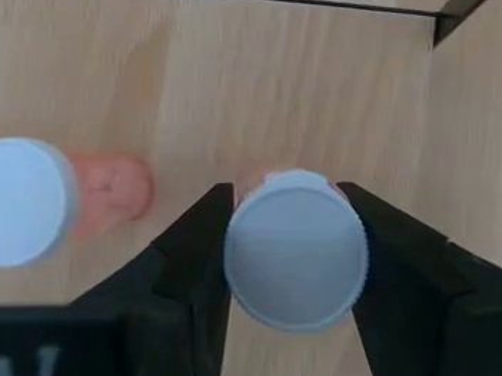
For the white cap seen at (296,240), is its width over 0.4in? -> Yep
